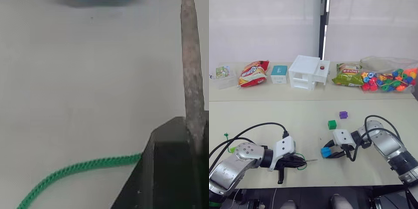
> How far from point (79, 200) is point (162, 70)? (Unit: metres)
About 0.053 meters.
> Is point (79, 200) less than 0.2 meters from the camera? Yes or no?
Yes.
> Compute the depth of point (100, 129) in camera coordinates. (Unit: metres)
About 0.128 meters.
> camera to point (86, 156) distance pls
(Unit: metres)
About 0.125 meters.
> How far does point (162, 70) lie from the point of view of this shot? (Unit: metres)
About 0.139 meters.
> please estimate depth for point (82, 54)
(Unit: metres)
About 0.141 meters.
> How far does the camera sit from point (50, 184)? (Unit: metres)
About 0.121 meters.
